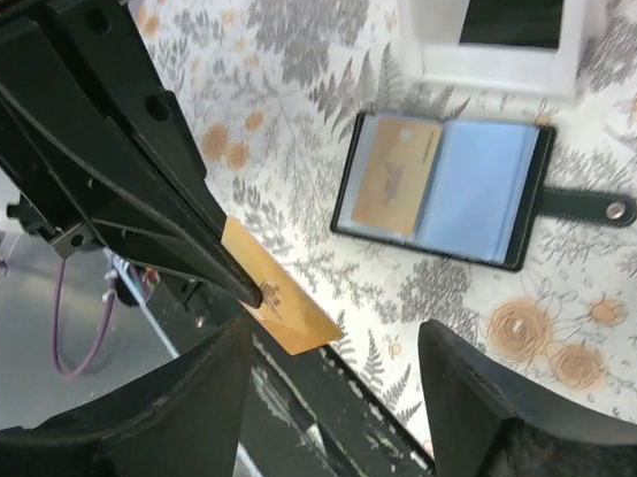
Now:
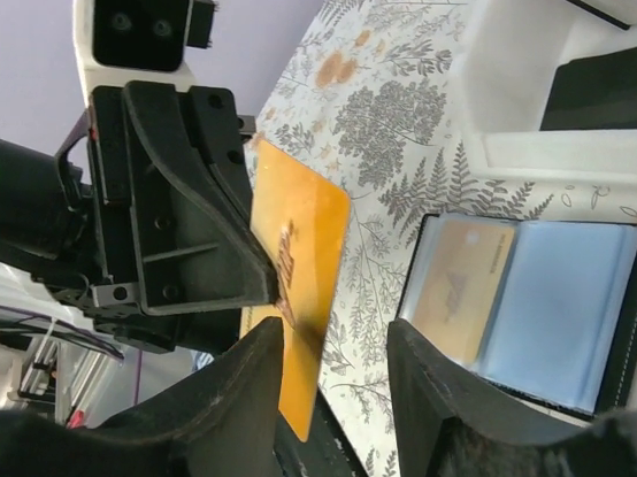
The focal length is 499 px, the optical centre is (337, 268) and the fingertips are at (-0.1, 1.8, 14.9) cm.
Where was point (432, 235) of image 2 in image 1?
[369, 131]
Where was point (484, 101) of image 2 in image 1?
[421, 13]
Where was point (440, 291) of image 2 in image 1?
[379, 179]
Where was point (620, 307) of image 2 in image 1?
[523, 188]
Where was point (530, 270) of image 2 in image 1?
[455, 161]
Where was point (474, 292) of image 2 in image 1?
[409, 179]
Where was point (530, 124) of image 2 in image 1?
[452, 36]
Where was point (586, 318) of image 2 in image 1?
[500, 197]
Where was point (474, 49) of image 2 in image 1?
out of view
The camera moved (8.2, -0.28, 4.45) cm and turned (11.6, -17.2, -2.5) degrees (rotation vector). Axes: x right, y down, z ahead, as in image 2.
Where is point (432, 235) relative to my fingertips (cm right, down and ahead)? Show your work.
Same point in image 1: (369, 131)
Lens distortion: small
Corrected for the turn = (369, 131) rotated by (-11.6, 17.2, 2.5) degrees = (528, 235)
Disparity in x = 528 - 432 = 96 px
Pixels from centre = 528 - 337 = 191 px
Depth = (focal length * move right - pixels from centre * move ahead) / disparity = (499 * 8.2 - 191 * 4.45) / 96 = (4091.8 - 849.95) / 96 = 3241.85 / 96 = 33.8 cm
Right of the camera = (x - centre x) * depth / focal length = (432 - 337) * 33.8 / 499 = 6.4 cm
Down from the camera = (y - centre y) * depth / focal length = (235 - 268) * 33.8 / 499 = -2.2 cm
From the fingertips = (right, down, depth) - fingertips = (6.4, -2.2, 33.8) - (-0.1, 1.8, 14.9) = (6.5, -4.0, 18.9) cm
Would the fingertips close on that exact spot? no
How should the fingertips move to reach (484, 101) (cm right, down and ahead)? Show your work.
Same point in image 1: (421, 13)
Lens distortion: small
Corrected for the turn = (421, 13) rotated by (-11.6, 17.2, 2.5) degrees = (584, 119)
Disparity in x = 584 - 484 = 100 px
Pixels from centre = 584 - 337 = 247 px
Depth = (focal length * move right - pixels from centre * move ahead) / disparity = (499 * 8.2 - 247 * 4.45) / 100 = (4091.8 - 1099.15) / 100 = 2992.65 / 100 = 29.9 cm
Right of the camera = (x - centre x) * depth / focal length = (484 - 337) * 29.9 / 499 = 8.8 cm
Down from the camera = (y - centre y) * depth / focal length = (101 - 268) * 29.9 / 499 = -10.0 cm
From the fingertips = (right, down, depth) - fingertips = (8.8, -10.0, 29.9) - (-0.1, 1.8, 14.9) = (8.9, -11.8, 15.0) cm
Would the fingertips close on that exact spot? no
